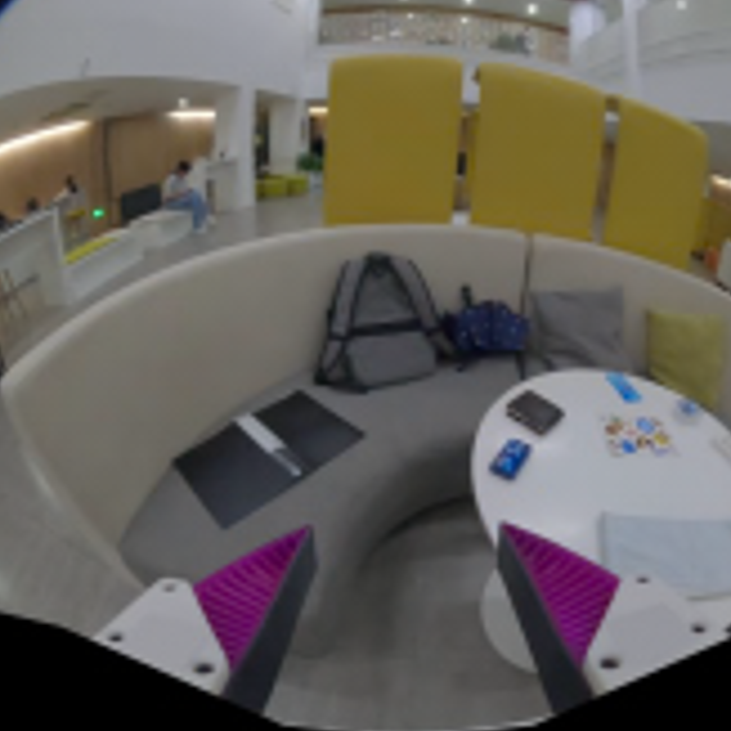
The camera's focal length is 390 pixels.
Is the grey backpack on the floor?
No, the grey backpack is on the curved sofa.
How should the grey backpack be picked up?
Grip it by the top handle or a strap and lift it slowly, in case it is heavy.
the yellow panels near (x=522, y=154) further than 300 centimetres from cam
Answer in JSON.
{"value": false}
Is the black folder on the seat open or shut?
It is lying open and flat.
